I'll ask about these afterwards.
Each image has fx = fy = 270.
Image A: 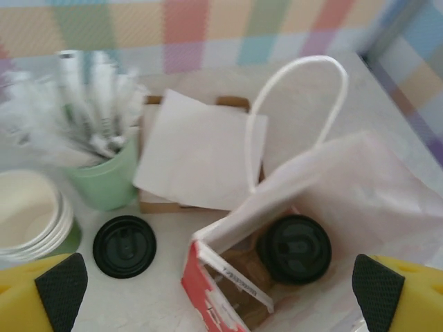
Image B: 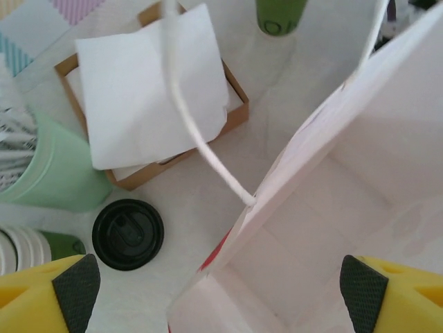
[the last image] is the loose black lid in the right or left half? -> left
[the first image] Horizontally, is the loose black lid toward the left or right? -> left
